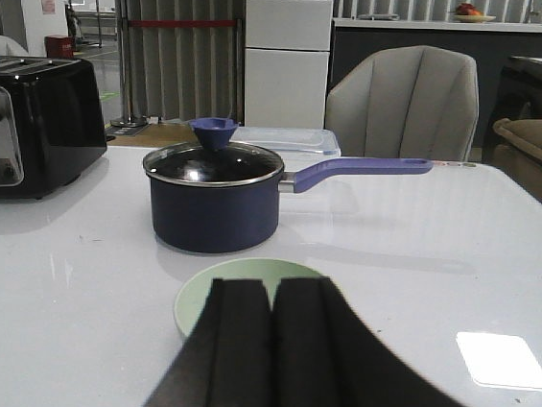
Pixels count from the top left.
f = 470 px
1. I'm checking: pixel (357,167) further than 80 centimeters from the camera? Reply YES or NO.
NO
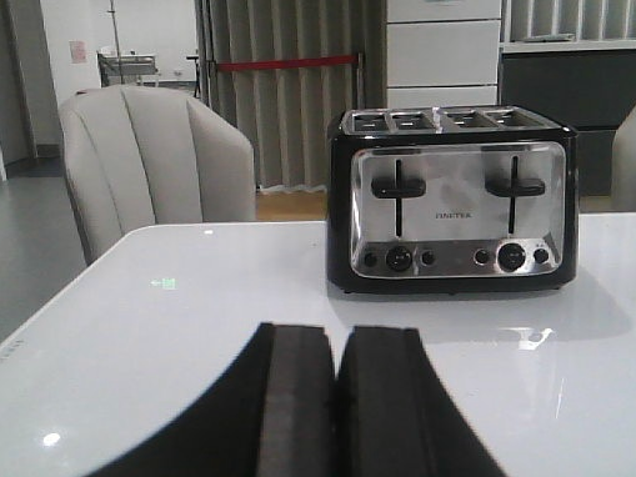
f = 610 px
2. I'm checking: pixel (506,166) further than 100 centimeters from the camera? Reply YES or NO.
NO
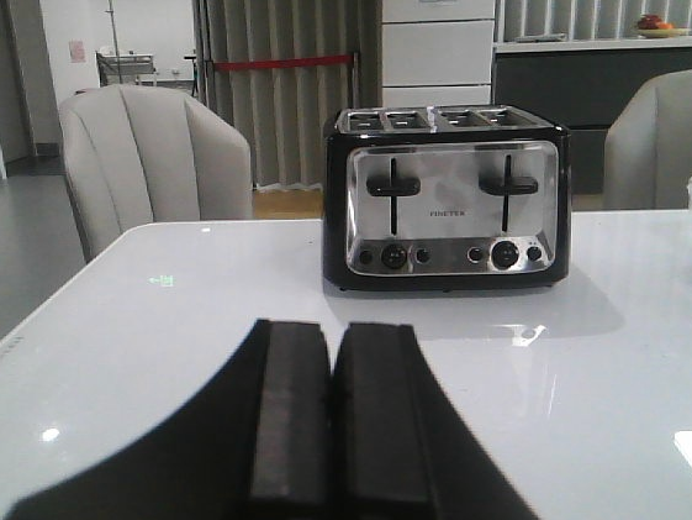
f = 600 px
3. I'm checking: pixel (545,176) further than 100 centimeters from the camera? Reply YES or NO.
NO
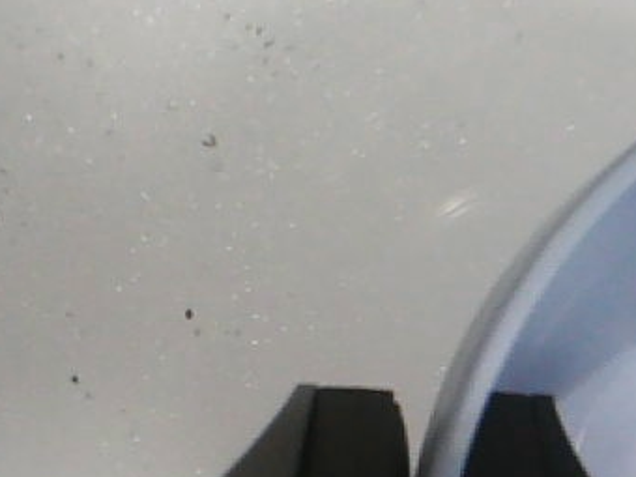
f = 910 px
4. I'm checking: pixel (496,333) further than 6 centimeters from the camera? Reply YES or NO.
YES
